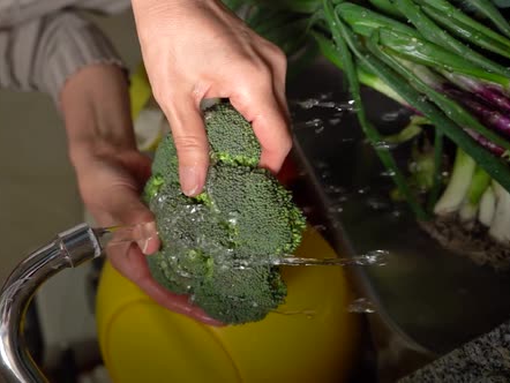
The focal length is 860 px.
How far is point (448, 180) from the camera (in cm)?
72.7
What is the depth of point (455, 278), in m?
0.73
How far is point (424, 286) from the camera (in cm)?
73.3
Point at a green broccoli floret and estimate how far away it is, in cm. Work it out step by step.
Location: (223, 225)
Edge pixels: (211, 107), (234, 322)
Size in the image = sqrt((234 - 211)^2 + (322 - 107)^2) = 216 px
True size ≈ 15.0 cm
Distance from the camera = focal length * true size / size in the image = 860 * 15.0 / 216 = 59.7 cm
